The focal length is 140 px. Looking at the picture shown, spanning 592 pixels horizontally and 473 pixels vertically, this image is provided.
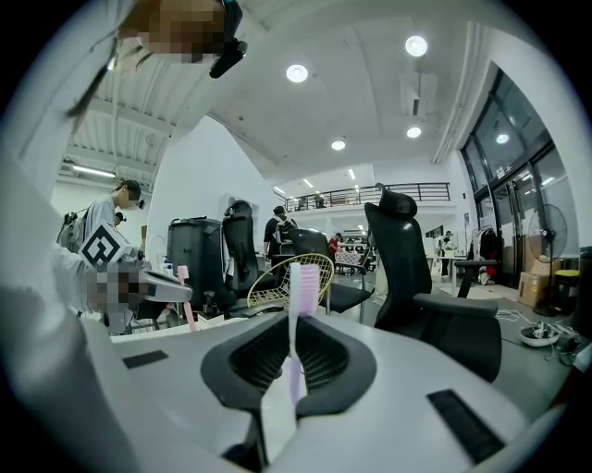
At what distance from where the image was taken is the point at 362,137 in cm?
417.9

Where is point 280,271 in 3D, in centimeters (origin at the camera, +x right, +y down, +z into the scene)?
(-13.9, 24.6, 117.8)

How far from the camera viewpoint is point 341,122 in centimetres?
378.0

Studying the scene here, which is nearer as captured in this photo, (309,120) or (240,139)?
(309,120)

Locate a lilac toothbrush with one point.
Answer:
(293,322)

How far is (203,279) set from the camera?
4.065 feet

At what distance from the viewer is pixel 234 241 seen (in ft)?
3.836

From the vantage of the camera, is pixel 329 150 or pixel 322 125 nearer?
pixel 322 125

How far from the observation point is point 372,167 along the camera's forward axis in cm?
496.6

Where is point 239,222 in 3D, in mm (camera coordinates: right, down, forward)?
(-464, -163, 1064)

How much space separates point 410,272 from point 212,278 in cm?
164.0

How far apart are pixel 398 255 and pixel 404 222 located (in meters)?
0.260

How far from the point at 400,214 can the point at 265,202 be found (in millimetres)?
3405

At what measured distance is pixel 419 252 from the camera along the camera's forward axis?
2.046 feet

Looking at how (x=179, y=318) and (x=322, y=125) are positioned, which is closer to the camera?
(x=179, y=318)

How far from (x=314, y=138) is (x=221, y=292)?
226.14 inches

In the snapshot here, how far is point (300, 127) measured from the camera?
4.150 metres

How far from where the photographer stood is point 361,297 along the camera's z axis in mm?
916
